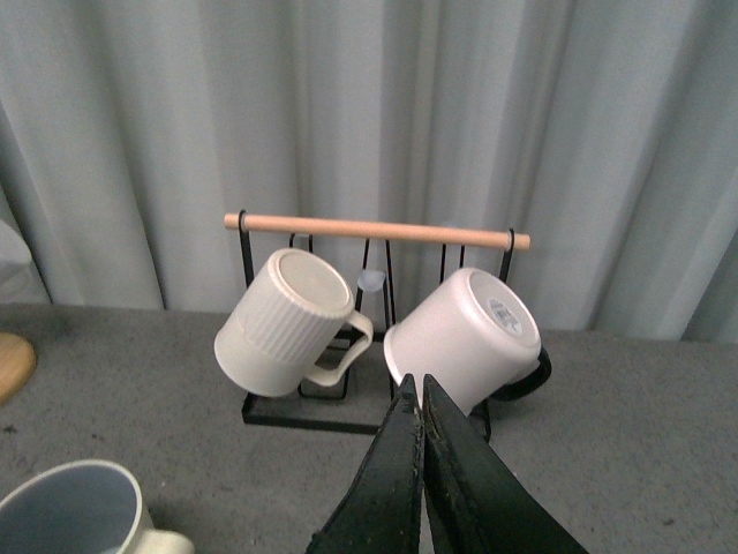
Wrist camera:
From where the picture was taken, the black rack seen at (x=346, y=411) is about 17.2 in away.
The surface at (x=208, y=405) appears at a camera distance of 17.4 in.
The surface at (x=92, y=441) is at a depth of 15.8 in.
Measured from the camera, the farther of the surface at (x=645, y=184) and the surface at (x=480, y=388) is the surface at (x=645, y=184).
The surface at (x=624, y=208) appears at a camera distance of 18.7 in.
